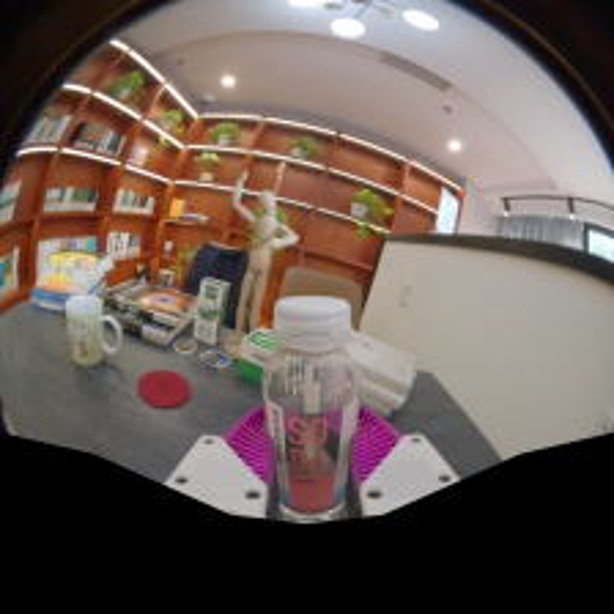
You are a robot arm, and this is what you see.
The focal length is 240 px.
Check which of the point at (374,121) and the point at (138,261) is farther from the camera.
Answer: the point at (138,261)
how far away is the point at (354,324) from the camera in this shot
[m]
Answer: about 1.04m
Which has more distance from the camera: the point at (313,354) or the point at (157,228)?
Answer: the point at (157,228)
